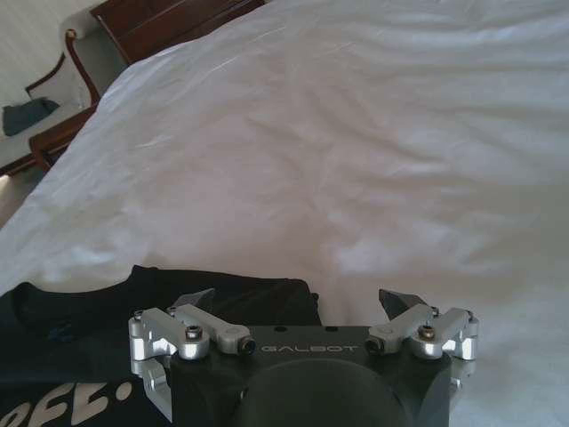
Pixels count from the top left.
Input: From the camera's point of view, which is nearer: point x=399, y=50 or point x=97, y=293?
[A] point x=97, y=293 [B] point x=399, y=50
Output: A
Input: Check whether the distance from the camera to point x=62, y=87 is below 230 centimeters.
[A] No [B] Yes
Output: A
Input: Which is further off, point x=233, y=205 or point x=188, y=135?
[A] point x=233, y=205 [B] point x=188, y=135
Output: B
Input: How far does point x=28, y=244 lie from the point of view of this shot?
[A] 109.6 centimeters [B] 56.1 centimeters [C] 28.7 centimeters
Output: B
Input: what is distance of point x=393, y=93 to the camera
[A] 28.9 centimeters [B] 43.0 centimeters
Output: B
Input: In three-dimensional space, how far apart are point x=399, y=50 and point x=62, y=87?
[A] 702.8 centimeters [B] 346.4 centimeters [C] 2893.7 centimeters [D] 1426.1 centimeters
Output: B
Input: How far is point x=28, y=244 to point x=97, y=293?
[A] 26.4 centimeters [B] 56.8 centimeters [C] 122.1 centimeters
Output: A
